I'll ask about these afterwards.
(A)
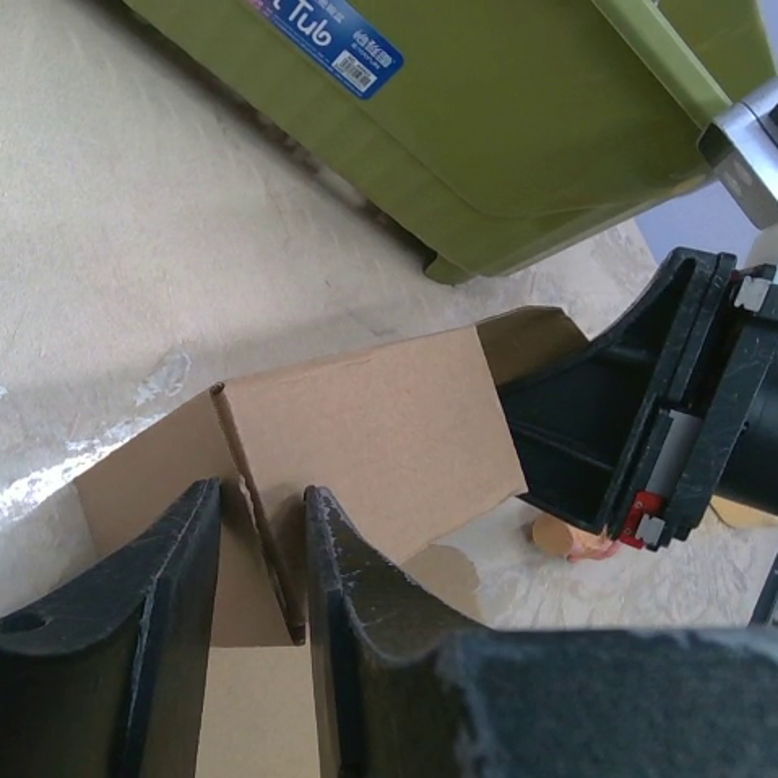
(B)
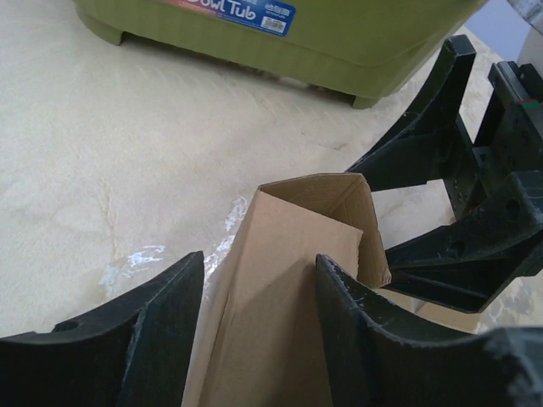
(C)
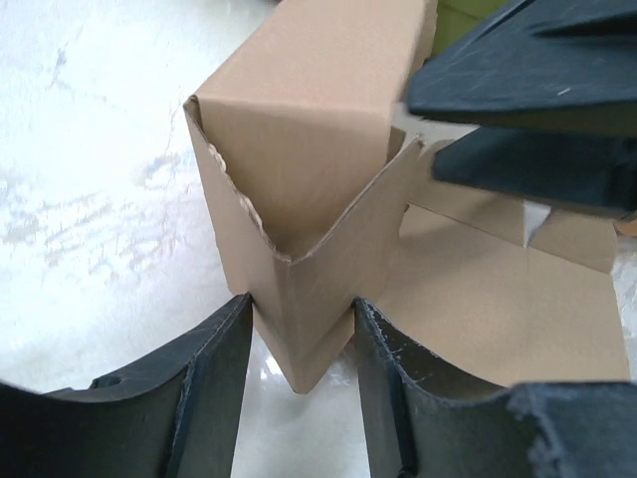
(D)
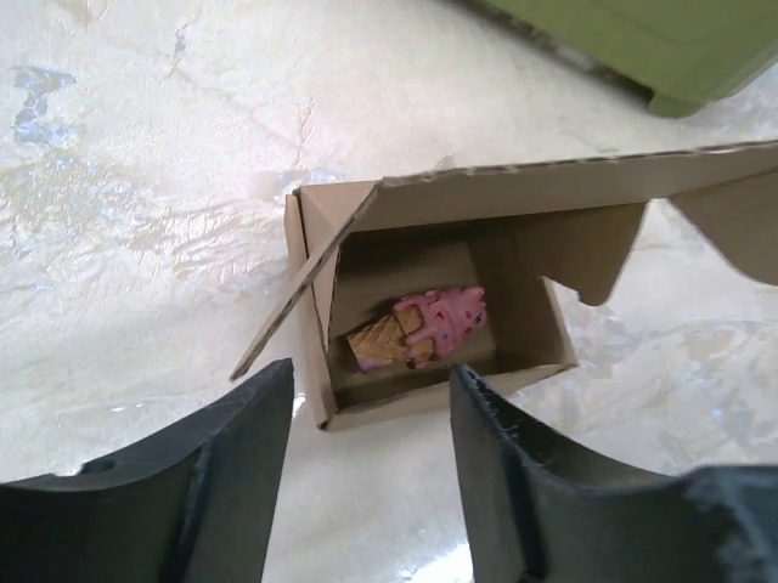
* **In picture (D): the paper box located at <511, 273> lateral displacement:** Right 2.7 inches
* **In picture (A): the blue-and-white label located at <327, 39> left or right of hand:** Right
